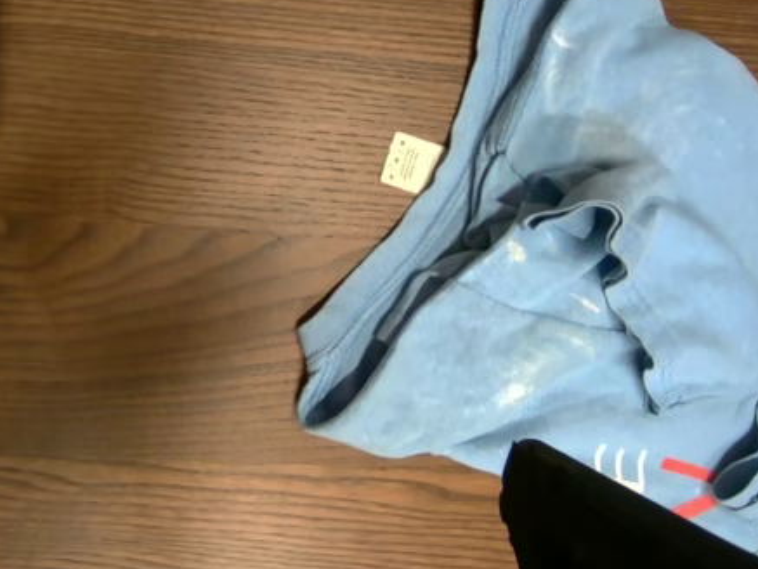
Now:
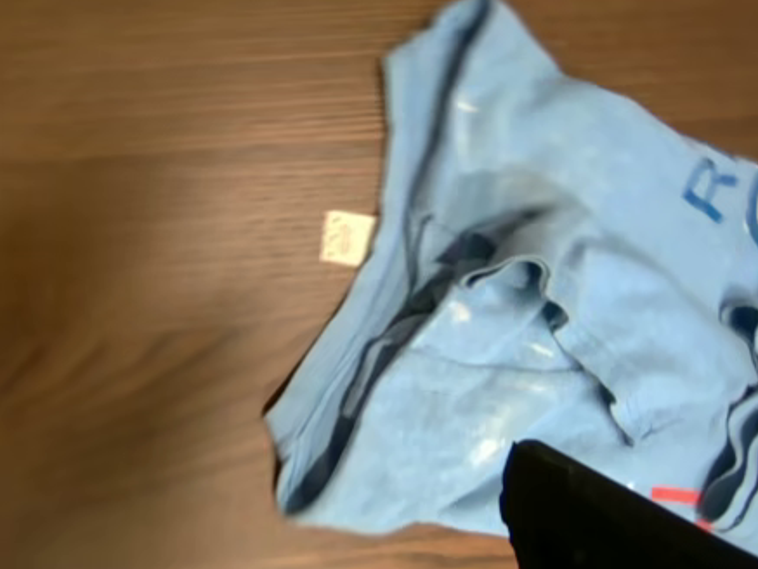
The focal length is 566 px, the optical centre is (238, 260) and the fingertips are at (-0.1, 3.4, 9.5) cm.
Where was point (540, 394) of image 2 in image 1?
[578, 348]
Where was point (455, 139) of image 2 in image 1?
[543, 76]
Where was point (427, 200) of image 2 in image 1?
[500, 136]
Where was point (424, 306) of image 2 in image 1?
[478, 243]
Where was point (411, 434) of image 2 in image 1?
[442, 367]
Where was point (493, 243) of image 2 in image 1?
[561, 190]
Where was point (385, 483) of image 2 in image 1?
[408, 409]
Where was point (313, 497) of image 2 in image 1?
[334, 412]
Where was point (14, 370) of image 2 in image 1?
[59, 243]
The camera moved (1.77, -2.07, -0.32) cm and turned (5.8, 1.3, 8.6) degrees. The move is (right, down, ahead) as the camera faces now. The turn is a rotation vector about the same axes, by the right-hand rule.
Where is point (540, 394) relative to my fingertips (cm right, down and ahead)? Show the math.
Same point in image 1: (578, 348)
Lens distortion: small
With the camera's turn undone = (578, 348) rotated by (-5.8, -1.3, -8.6) degrees = (580, 354)
Shift in x = 580 - 540 = 40 px
Pixels from centre = 580 - 238 = 342 px
Depth = (focal length × move right - pixels from centre × move ahead) / shift = (566 × 1.77 - 342 × (-0.32)) / 40 = (1001.82 - (-109.44)) / 40 = 1111.26 / 40 = 27.8 cm
Right of the camera ≈ 15.0 cm
Down from the camera ≈ 6.7 cm
Offset = (right, down, depth) - fingertips = (15.0, 6.7, 27.8) - (-0.1, 3.4, 9.5) = (15.1, 3.3, 18.3) cm
Is that point where the fingertips would close? no
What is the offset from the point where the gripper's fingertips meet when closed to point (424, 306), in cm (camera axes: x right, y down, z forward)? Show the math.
Same point in image 1: (478, 243)
Lens distortion: small
With the camera's turn undone = (478, 243) rotated by (-5.8, -1.3, -8.6) degrees = (462, 266)
Shift in y = 266 - 306 = -40 px
Pixels from centre = 266 - 260 = 6 px
Depth = (focal length × move down - pixels from centre × move ahead) / shift = (566 × (-2.07) - 6 × (-0.32)) / (-40) = (-1171.62 - (-1.92)) / (-40) = -1169.7 / (-40) = 29.2 cm
Right of the camera = (x - centre x) × depth / focal length = (424 - 238) × 29.2 / 566 = 9.6 cm
Down from the camera = (y - centre y) × depth / focal length = (306 - 260) × 29.2 / 566 = 2.4 cm
Offset = (right, down, depth) - fingertips = (9.6, 2.4, 29.2) - (-0.1, 3.4, 9.5) = (9.7, -1.0, 19.7) cm
Is that point where the fingertips would close? no
